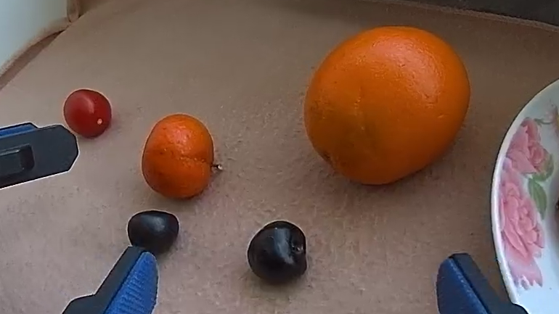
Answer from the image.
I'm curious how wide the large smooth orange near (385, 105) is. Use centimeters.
The large smooth orange near (385, 105): about 7.1 cm.
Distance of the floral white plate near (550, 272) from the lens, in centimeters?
Roughly 13.2 cm from the viewpoint.
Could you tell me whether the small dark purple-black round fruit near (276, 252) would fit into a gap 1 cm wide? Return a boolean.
false
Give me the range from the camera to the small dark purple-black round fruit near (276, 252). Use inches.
Somewhere near 6.6 in.
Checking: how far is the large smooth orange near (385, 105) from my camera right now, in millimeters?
That's 165 mm.
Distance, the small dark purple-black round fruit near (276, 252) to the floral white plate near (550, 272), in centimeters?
10.2 cm or so.
